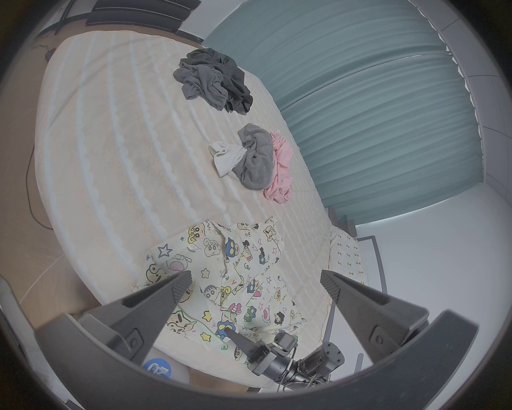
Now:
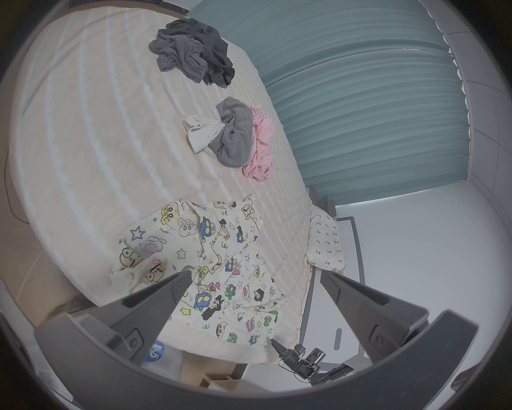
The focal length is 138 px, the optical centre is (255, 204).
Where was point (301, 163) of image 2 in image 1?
[318, 184]
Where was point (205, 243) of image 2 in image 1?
[228, 263]
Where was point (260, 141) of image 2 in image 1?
[280, 164]
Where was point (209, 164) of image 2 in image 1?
[233, 187]
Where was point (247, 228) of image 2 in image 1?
[269, 250]
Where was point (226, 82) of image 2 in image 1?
[245, 109]
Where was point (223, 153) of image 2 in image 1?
[246, 177]
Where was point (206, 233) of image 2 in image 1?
[230, 254]
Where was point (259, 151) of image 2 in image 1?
[280, 174]
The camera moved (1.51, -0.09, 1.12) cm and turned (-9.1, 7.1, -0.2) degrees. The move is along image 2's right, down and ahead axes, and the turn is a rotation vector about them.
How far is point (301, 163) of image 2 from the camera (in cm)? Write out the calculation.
Match in image 1: (318, 184)
Lens distortion: small
Corrected for the turn = (318, 184) rotated by (9.1, -7.1, 0.2) degrees = (300, 163)
Disparity in x = 300 - 301 = -1 px, too small to triangulate
Depth by eye: about 157.4 cm
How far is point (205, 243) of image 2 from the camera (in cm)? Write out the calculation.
Match in image 1: (228, 263)
Lens distortion: small
Corrected for the turn = (228, 263) rotated by (9.1, -7.1, 0.2) degrees = (211, 240)
Disparity in x = 211 - 205 = 6 px, too small to triangulate
Depth by eye: about 30.2 cm
